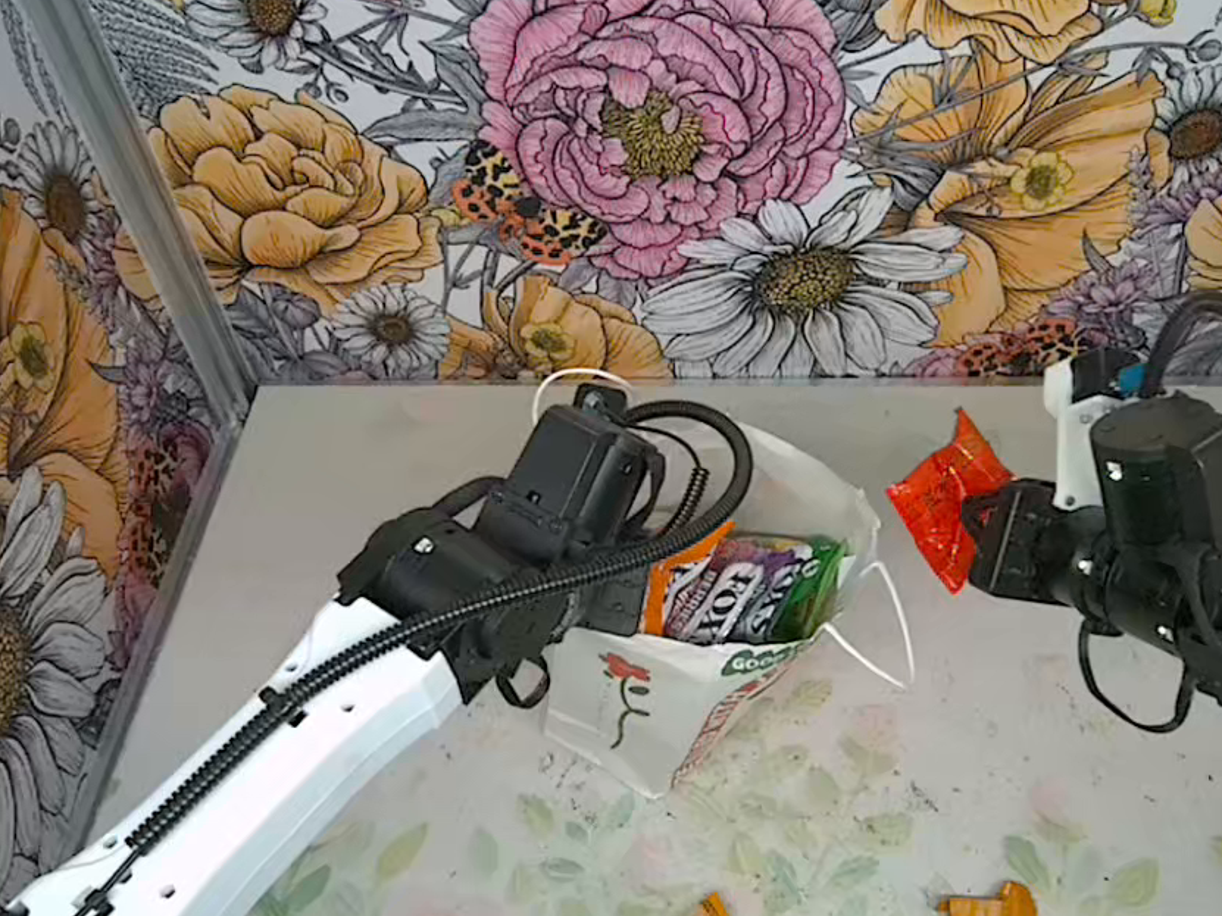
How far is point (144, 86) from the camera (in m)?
0.98
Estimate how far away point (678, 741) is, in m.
0.84
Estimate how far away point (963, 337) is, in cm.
123.4
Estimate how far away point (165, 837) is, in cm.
43.1
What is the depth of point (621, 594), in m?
0.68
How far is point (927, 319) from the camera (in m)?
1.21
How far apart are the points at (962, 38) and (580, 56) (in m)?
0.33
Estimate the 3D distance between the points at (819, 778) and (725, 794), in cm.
8.1
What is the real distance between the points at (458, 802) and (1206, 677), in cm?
63.2
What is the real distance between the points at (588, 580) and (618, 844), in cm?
38.2
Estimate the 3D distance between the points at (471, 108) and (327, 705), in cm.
69.7
